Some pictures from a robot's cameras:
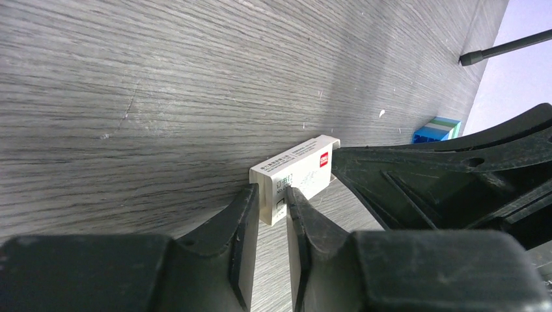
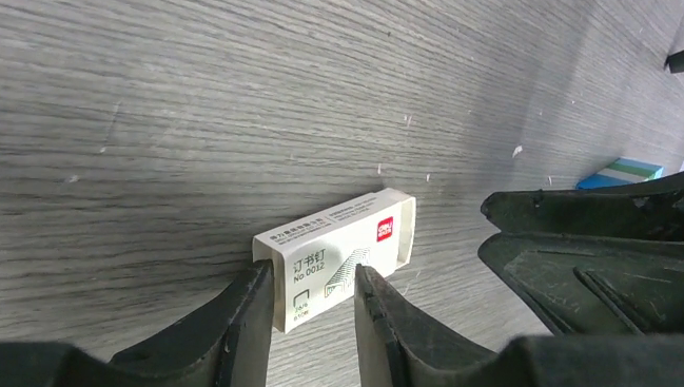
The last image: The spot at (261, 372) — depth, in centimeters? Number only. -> 11.8
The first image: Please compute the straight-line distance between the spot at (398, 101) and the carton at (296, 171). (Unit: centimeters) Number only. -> 17.7
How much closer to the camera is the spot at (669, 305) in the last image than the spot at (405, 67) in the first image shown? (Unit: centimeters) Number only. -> 9.6
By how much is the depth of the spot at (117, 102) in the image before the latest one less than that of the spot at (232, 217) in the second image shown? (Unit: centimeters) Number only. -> 4.5
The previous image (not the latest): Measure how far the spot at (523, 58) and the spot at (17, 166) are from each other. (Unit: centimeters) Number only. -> 81.1
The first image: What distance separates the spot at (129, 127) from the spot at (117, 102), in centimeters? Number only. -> 0.9
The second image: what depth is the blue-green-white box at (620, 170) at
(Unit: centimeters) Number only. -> 38.3
